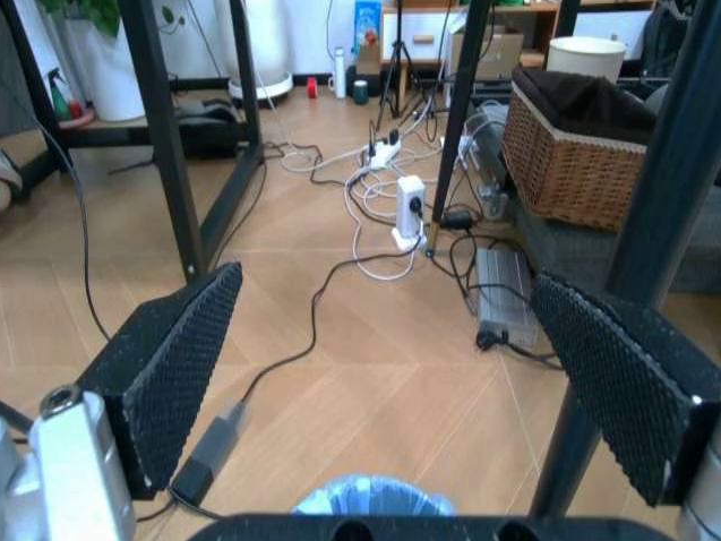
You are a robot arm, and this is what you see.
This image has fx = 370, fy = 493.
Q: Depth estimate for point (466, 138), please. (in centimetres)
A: 161.0
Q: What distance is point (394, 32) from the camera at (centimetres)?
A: 215.2
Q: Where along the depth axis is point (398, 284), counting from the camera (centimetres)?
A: 106.9
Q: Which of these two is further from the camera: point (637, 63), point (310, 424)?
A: point (637, 63)
